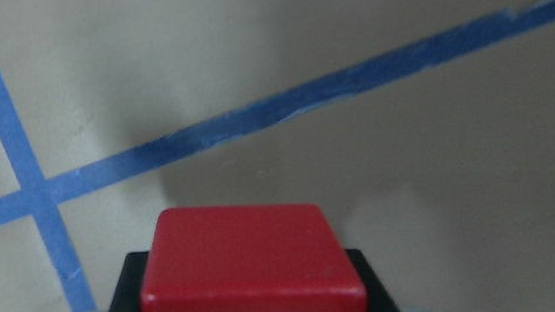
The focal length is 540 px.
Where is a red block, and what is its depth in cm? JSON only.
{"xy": [249, 284], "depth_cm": 11.8}
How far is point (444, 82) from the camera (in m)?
0.184
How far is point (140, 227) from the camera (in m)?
0.198
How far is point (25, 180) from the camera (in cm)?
19.9
